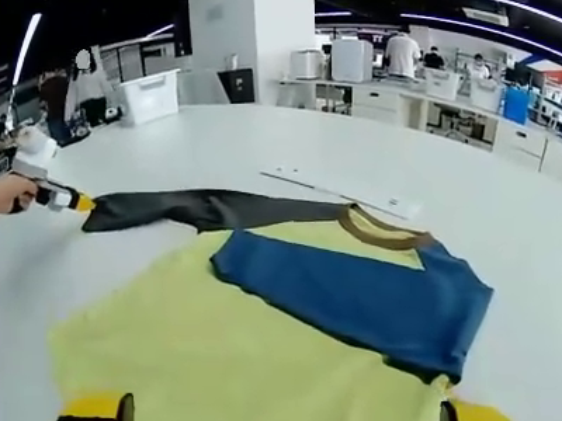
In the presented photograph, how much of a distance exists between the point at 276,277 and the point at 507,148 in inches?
83.65

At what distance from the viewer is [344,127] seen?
2.935 ft

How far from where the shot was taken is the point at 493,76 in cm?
429.0

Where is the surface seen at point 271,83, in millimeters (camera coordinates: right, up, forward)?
(-89, 1265, 2739)

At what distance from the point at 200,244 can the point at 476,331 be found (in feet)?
1.105

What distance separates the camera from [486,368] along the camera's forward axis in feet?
0.633

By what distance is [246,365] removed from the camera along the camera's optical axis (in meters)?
0.219

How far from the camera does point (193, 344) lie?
23.9 cm

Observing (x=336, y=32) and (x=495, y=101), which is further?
(x=336, y=32)

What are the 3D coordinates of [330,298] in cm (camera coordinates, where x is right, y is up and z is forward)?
(4.9, -8.5, 27.8)

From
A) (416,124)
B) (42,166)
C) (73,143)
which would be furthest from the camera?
(416,124)

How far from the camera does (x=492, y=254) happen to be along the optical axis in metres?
0.335

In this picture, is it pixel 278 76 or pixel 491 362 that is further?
pixel 278 76

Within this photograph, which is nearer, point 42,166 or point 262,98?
point 42,166

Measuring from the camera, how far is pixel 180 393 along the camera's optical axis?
0.194 m

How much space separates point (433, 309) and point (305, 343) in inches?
5.27

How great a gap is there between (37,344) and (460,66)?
6954 millimetres

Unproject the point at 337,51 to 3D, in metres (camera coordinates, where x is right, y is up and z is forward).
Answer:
(0.451, 1.328, 2.152)

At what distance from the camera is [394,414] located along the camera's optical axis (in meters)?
0.170

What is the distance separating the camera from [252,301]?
285mm

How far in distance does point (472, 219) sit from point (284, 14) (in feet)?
9.723

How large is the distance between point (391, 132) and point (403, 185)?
410mm

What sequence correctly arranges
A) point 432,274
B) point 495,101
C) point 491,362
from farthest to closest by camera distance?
point 495,101 → point 432,274 → point 491,362
